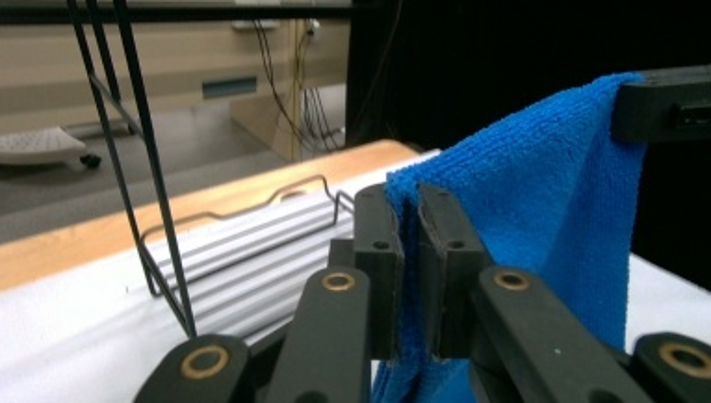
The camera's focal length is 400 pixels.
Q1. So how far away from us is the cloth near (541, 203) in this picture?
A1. Approximately 14.4 centimetres

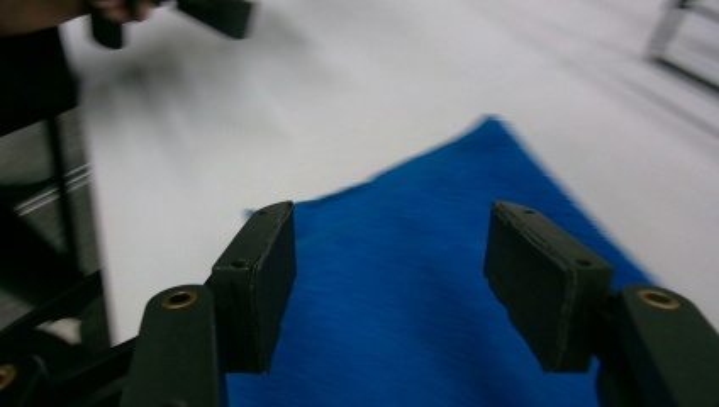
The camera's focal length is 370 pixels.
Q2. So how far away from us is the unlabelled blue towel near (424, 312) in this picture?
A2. Approximately 14.6 centimetres

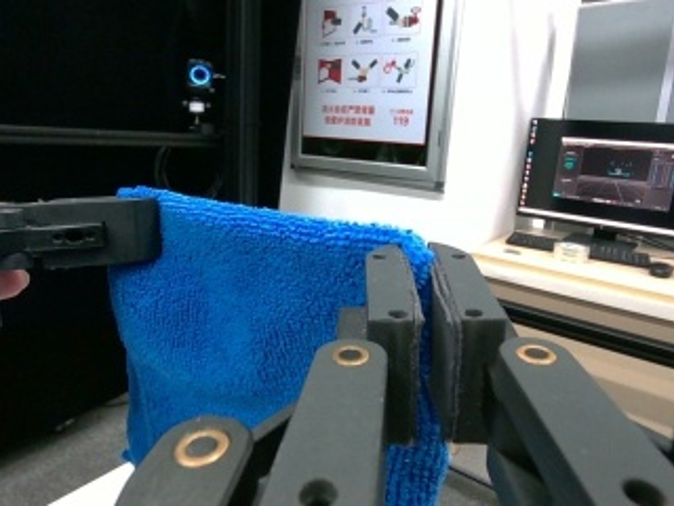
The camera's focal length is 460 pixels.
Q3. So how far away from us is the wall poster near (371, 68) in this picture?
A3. Approximately 145.1 centimetres

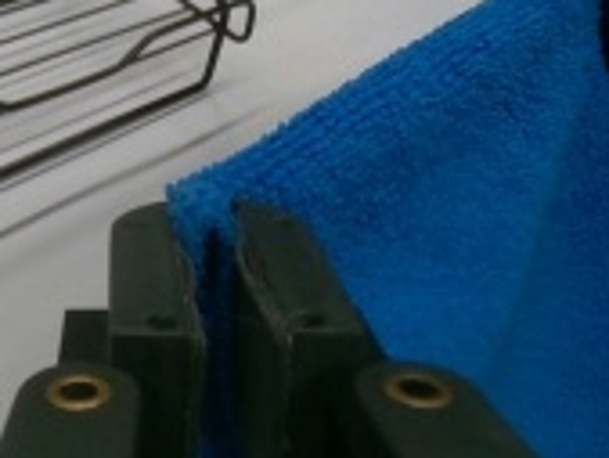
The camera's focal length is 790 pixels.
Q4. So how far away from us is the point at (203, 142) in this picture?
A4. Approximately 32.8 centimetres

